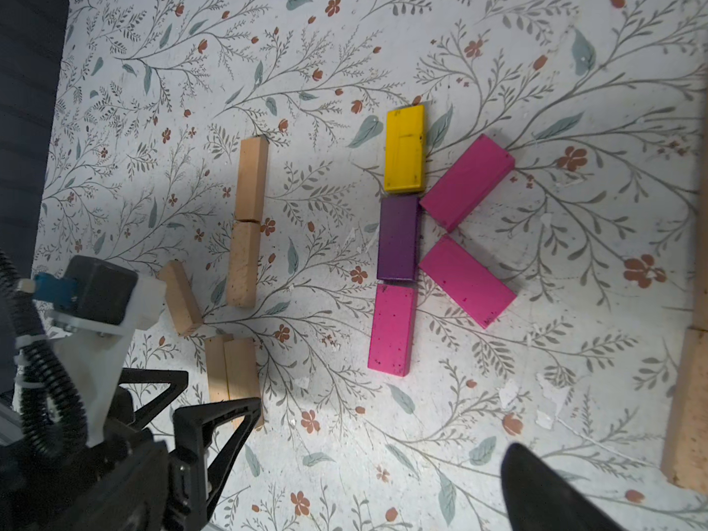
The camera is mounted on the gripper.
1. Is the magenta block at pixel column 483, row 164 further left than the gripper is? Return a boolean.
false
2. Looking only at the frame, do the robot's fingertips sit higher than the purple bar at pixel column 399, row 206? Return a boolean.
false
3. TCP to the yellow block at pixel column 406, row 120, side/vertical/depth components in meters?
0.05 metres to the right, 0.07 metres up, 0.22 metres forward
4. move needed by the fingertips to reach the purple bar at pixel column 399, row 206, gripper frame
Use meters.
0.05 metres to the right, 0.01 metres up, 0.19 metres forward
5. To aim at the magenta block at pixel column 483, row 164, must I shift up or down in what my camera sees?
up
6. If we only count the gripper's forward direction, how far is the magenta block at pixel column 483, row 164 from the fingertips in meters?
0.18 metres
